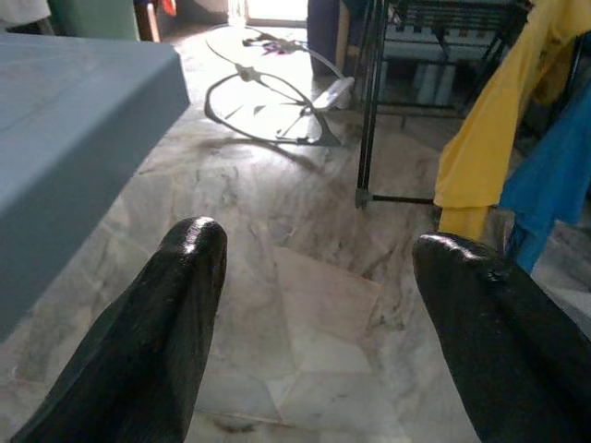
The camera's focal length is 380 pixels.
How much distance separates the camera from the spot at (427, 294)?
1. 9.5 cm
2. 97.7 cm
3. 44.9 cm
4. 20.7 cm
1

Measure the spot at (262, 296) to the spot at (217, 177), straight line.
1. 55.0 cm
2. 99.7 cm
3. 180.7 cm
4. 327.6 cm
1

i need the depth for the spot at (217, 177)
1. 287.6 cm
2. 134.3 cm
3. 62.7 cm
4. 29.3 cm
2

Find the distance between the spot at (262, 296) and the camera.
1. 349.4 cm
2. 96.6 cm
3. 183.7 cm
2

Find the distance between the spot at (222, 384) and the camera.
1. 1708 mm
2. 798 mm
2

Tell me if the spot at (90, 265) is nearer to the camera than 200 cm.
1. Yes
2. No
1

